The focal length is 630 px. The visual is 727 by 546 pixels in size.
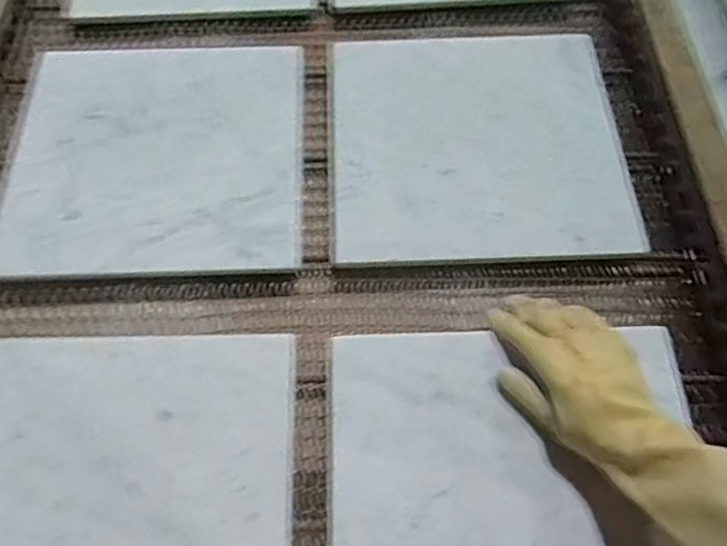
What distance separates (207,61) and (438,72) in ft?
0.867

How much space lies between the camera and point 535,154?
2.142 ft

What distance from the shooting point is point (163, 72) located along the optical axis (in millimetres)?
728

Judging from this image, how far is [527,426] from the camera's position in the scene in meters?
0.522

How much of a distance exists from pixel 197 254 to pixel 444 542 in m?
0.347

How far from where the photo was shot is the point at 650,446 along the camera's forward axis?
455 millimetres

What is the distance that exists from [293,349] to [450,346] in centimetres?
14.0

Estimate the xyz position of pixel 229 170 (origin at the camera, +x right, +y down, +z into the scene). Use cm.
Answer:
(-13.9, -10.4, 65.7)

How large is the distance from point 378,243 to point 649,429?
0.291 m

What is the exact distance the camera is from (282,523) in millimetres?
495

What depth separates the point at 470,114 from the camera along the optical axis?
67.9 cm

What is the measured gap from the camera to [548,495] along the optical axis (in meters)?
0.496

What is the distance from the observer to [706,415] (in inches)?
21.19

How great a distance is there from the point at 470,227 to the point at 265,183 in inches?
8.37

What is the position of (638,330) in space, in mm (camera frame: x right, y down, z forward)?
(251, 54, 574)

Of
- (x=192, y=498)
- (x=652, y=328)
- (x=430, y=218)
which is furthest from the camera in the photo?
(x=430, y=218)

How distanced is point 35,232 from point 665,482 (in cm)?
59.4

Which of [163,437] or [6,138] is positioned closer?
[163,437]

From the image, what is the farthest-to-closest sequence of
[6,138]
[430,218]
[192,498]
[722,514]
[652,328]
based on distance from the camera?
1. [6,138]
2. [430,218]
3. [652,328]
4. [192,498]
5. [722,514]

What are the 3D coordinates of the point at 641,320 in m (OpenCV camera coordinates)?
(0.263, 0.046, 0.595)

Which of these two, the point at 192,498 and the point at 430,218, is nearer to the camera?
the point at 192,498

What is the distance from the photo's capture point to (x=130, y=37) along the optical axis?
77.7cm
